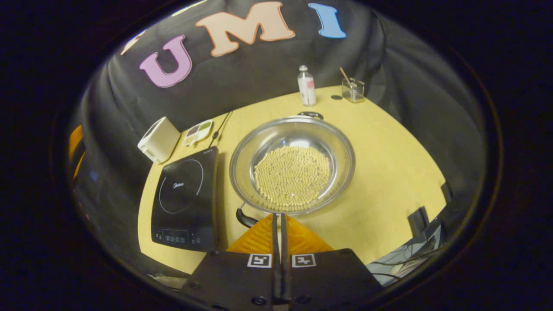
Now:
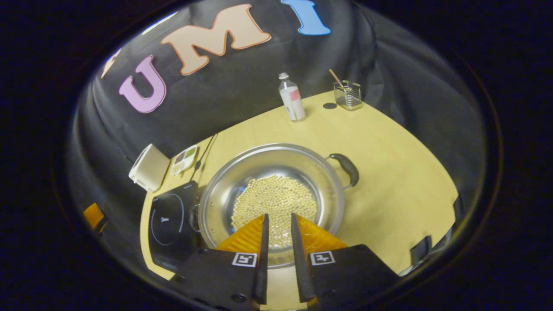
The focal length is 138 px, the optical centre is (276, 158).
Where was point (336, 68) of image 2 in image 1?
[345, 67]
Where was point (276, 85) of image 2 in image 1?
[294, 75]
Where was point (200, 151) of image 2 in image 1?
[215, 125]
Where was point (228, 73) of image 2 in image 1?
[253, 59]
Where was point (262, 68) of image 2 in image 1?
[283, 59]
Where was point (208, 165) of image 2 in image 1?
[224, 136]
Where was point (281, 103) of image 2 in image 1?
[297, 90]
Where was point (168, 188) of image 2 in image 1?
[180, 157]
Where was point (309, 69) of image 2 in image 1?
[322, 65]
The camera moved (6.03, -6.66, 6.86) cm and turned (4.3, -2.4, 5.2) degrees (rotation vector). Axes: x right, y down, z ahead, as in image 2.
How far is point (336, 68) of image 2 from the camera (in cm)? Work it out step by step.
In image 1: (345, 67)
Lens distortion: too large to triangulate
Estimated depth ≈ 44.9 cm
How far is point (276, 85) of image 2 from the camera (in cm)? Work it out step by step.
In image 1: (294, 75)
Lens distortion: too large to triangulate
Estimated depth ≈ 48.8 cm
